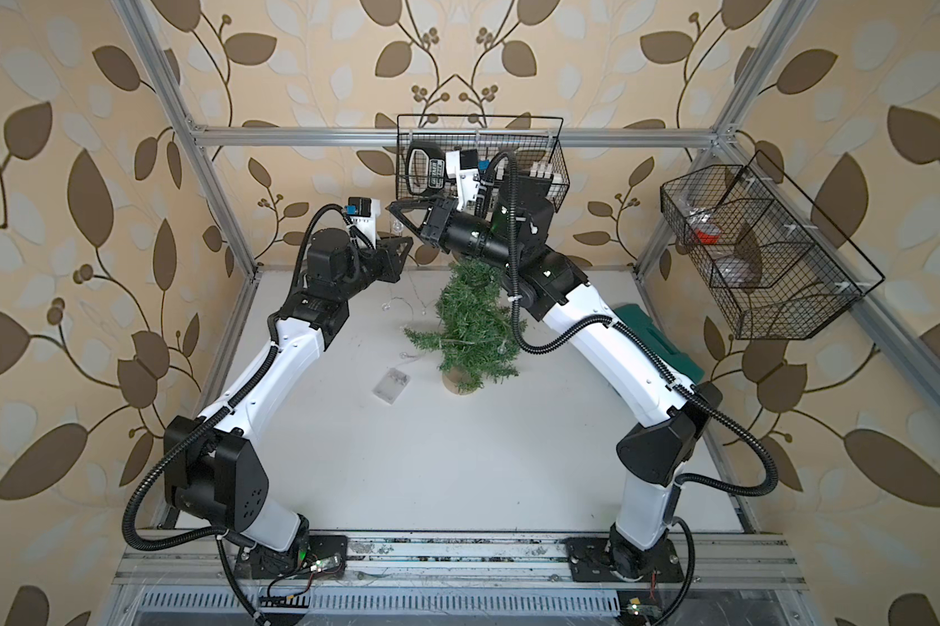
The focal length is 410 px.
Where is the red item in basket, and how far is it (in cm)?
(707, 239), 83.6 cm
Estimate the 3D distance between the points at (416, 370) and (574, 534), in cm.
47.3
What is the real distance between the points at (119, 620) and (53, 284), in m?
0.574
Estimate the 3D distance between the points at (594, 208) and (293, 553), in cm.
105.0
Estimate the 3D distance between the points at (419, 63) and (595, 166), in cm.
48.9
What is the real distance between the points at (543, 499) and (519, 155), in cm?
75.8
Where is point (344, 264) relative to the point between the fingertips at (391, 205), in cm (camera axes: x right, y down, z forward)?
-6.8, 9.0, -1.0
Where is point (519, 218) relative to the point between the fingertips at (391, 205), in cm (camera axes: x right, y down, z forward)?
16.3, 4.8, -12.7
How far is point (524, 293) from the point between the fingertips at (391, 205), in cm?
24.4
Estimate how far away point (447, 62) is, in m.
0.838
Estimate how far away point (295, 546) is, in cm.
65.8
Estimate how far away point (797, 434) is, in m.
0.760
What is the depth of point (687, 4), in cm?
76.2
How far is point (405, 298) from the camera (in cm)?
85.7
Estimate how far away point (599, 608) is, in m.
0.712
